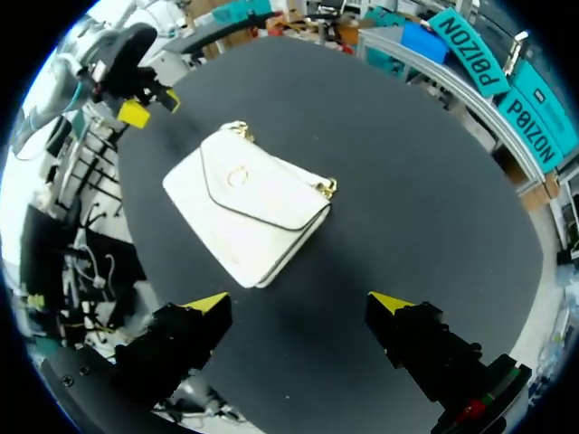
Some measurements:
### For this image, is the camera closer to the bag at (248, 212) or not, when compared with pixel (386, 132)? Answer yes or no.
yes

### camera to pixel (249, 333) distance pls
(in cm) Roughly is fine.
Roughly 21 centimetres.

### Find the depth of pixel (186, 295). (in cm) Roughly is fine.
I'd estimate 23 centimetres.

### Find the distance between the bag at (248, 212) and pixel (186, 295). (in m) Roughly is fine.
roughly 0.17 metres

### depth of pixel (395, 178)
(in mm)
The camera is 251 millimetres from pixel (395, 178).

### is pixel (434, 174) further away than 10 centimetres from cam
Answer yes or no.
yes

